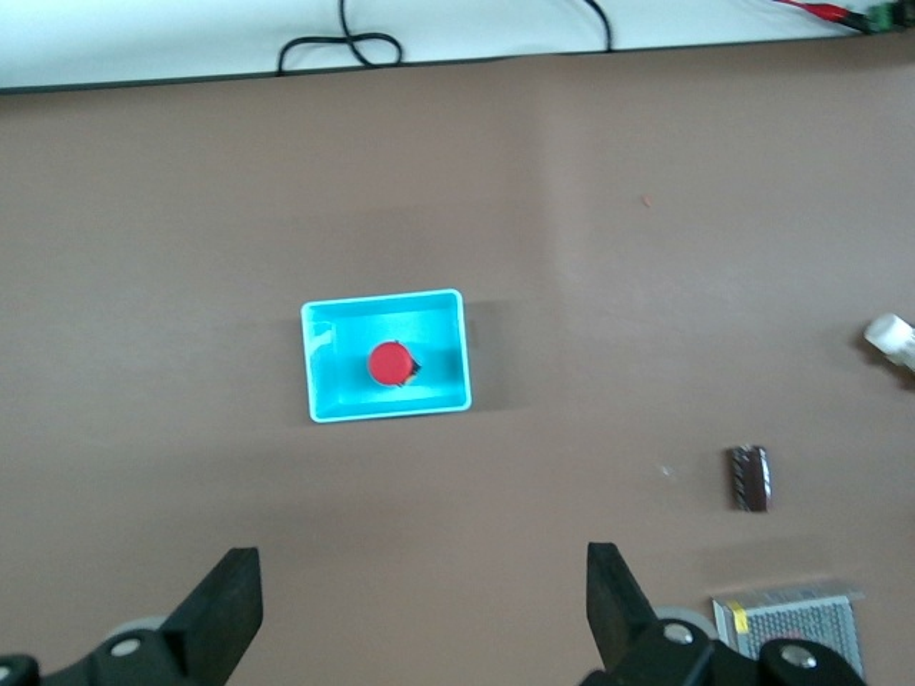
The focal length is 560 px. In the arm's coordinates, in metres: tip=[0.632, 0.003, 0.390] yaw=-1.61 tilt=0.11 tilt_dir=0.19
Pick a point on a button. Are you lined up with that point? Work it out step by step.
Button: at (389, 365)
Going straight down, the gripper lands at: (463, 417)
Error right in the picture ≈ -0.061 m
Error up in the picture ≈ 0.056 m
Picture right, in the arm's axes = (cos(yaw), sin(yaw)) = (cos(-1.61), sin(-1.61)) = (-0.039, -0.999)
Picture up, in the arm's axes = (-sin(yaw), cos(yaw)) = (0.999, -0.039)
Move = error right * picture right + error up * picture up = -0.061 * (-0.039, -0.999) + 0.056 * (0.999, -0.039) = (0.058, 0.059) m
Goal = tip + move = (0.632, 0.003) + (0.058, 0.059) = (0.690, 0.062) m
Distance to move = sqrt(0.058^2 + 0.059^2) = 0.083 m
Lined up (within 0.02 m)? 0.083 >= 0.02, so no
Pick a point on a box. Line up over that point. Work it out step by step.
Box: at (431, 322)
Going straight down, the gripper lands at: (463, 417)
Error right in the picture ≈ -0.030 m
Error up in the picture ≈ 0.098 m
Picture right, in the arm's axes = (cos(yaw), sin(yaw)) = (cos(-1.61), sin(-1.61)) = (-0.039, -0.999)
Picture up, in the arm's axes = (-sin(yaw), cos(yaw)) = (0.999, -0.039)
Move = error right * picture right + error up * picture up = -0.030 * (-0.039, -0.999) + 0.098 * (0.999, -0.039) = (0.099, 0.026) m
Goal = tip + move = (0.632, 0.003) + (0.099, 0.026) = (0.731, 0.029) m
Distance to move = sqrt(0.099^2 + 0.026^2) = 0.102 m
Lined up to begin with (within 0.02 m)? 0.102 >= 0.02, so no
